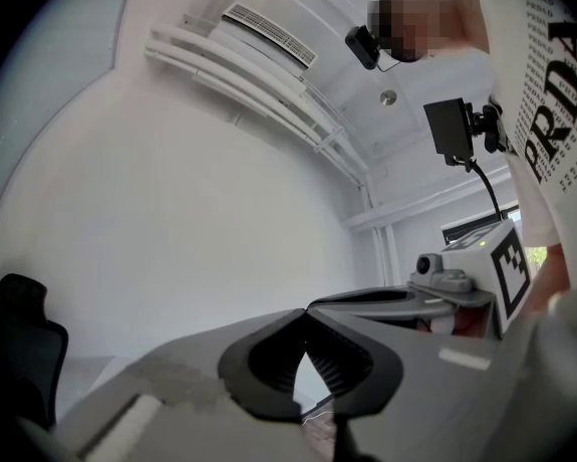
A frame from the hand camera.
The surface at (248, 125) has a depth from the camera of 1481 millimeters.
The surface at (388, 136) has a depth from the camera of 1886 millimeters.
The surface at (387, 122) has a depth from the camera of 1689 millimeters.
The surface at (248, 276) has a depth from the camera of 1052 millimeters.
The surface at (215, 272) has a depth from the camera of 927 millimeters.
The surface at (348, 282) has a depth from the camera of 1736 millimeters.
